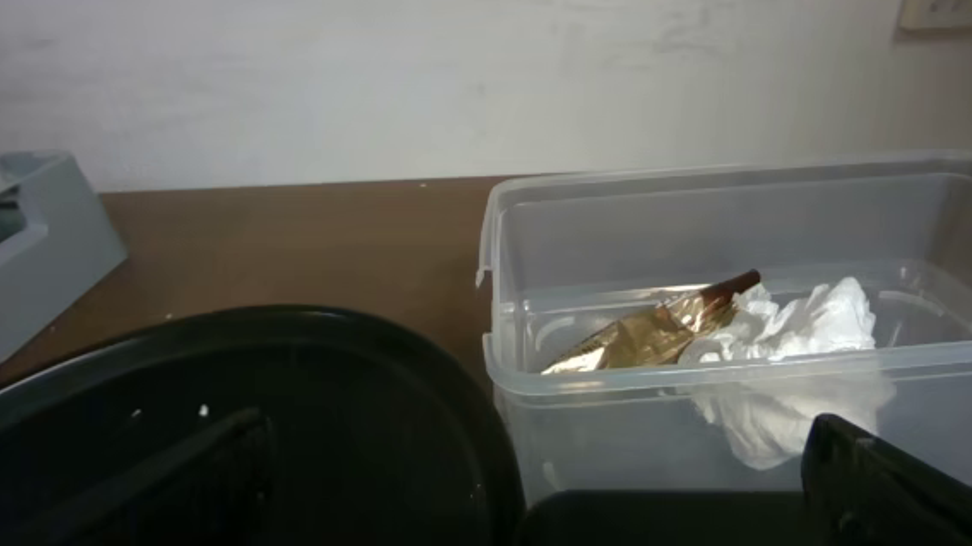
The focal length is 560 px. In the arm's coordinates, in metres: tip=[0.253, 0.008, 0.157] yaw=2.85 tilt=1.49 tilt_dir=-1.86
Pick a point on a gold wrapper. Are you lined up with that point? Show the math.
Gold wrapper: pixel (646, 339)
Going straight down, the gripper lands: below the picture
Error right in the picture ≈ 0.057 m
Error up in the picture ≈ 0.197 m
Picture right, in the arm's axes = (cos(yaw), sin(yaw)) = (cos(2.85), sin(2.85)) = (-0.958, 0.287)
Picture up, in the arm's axes = (-sin(yaw), cos(yaw)) = (-0.287, -0.958)
Move = error right · picture right + error up · picture up = 0.057 · (-0.958, 0.287) + 0.197 · (-0.287, -0.958) = (-0.111, -0.172) m
New position = tip + move = (0.253, 0.008) + (-0.111, -0.172) = (0.142, -0.164) m
Distance to move = √((-0.111)² + (-0.172)²) = 0.205 m
Lined up (within 0.02 m)? 0.205 ≥ 0.02, so no
